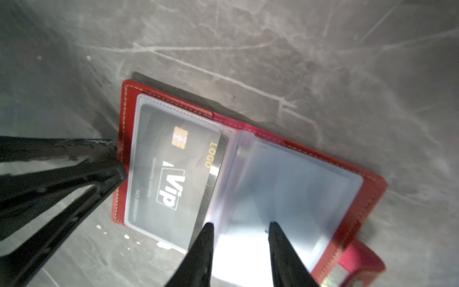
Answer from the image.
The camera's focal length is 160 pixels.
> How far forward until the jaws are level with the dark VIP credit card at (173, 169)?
Around 0.9in forward.
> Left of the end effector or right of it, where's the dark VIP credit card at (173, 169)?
That's left.
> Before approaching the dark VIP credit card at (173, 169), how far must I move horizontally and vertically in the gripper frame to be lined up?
Move the gripper 1.6in left and 1.0in up.
